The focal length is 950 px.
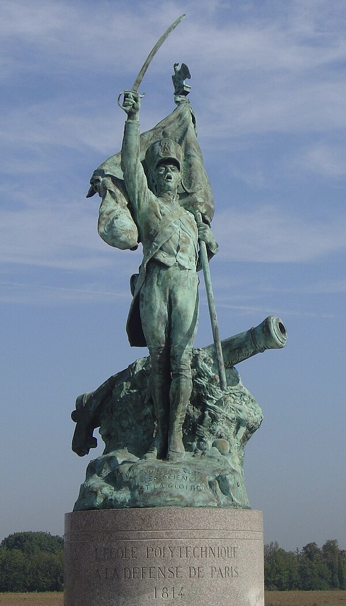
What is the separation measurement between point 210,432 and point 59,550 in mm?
25962

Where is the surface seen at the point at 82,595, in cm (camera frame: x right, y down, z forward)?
(-88, 285, 924)

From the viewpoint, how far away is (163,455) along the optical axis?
1002 cm

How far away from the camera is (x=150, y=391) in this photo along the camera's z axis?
10.4 metres

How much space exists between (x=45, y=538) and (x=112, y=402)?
32.7m

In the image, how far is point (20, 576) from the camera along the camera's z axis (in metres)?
31.7

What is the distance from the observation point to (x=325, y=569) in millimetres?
38938

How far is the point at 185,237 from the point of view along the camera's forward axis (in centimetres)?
1034

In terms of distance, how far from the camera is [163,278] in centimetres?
1017

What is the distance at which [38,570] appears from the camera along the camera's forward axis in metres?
31.5

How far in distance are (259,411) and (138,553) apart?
267cm

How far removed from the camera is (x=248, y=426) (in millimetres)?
10812

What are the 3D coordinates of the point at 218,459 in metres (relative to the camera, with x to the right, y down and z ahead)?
(0.48, 1.65, 10.01)

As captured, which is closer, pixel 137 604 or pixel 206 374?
pixel 137 604

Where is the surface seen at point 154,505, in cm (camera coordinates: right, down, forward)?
(-18, 196, 918)

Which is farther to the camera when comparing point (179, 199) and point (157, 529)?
point (179, 199)

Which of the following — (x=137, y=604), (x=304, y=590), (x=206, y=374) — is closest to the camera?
(x=137, y=604)

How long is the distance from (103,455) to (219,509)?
158cm

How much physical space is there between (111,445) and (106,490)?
4.07ft

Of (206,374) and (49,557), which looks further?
(49,557)

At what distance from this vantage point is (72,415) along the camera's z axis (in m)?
11.3

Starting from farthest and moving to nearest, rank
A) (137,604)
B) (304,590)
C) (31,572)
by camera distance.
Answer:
(304,590) > (31,572) > (137,604)

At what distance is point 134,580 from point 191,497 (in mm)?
949
